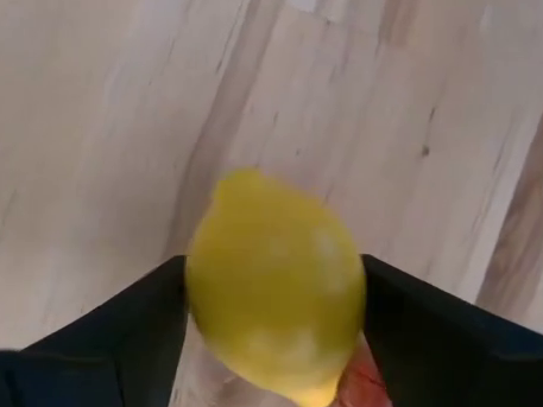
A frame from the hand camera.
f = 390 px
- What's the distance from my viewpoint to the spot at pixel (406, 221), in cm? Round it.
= 12
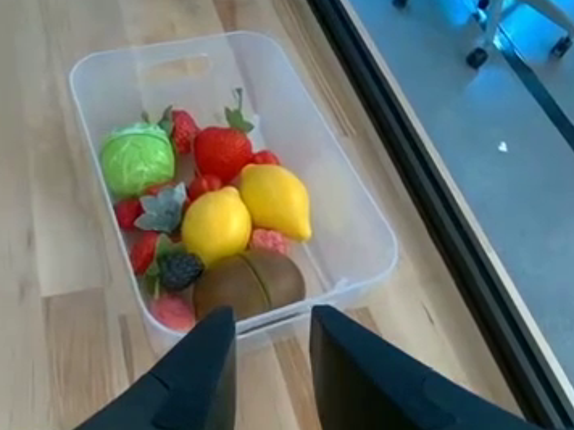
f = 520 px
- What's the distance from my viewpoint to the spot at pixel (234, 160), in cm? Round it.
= 35
